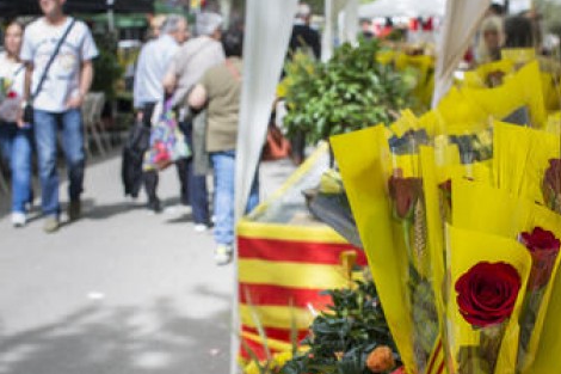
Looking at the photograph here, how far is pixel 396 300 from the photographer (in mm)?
1979

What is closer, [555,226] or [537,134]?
[555,226]

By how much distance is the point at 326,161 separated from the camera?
21.4 ft

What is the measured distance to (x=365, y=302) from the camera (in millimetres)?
2821

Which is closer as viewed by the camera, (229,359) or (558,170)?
(558,170)

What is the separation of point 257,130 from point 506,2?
1641 centimetres

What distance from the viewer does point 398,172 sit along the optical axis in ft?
6.51

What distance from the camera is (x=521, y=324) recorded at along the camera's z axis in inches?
66.3

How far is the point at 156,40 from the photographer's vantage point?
1031 cm

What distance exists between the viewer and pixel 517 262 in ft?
5.26

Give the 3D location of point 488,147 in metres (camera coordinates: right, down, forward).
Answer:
(0.51, -0.10, 2.44)

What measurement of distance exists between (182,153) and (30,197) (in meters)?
1.65

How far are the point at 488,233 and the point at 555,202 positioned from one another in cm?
24

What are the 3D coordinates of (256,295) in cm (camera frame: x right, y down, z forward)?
(-12, 53, 481)

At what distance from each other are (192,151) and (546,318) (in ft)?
23.7

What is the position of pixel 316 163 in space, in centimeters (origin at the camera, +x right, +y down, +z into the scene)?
(24, -16, 663)

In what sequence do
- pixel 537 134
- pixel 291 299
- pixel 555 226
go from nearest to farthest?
pixel 555 226
pixel 537 134
pixel 291 299

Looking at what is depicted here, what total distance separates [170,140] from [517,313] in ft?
24.3

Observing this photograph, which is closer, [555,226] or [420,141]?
[555,226]

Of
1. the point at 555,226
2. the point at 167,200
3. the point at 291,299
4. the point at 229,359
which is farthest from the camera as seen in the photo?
the point at 167,200

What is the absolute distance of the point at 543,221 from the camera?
1651 mm

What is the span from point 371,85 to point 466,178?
14.9 ft

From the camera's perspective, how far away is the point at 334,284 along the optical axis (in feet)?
15.0
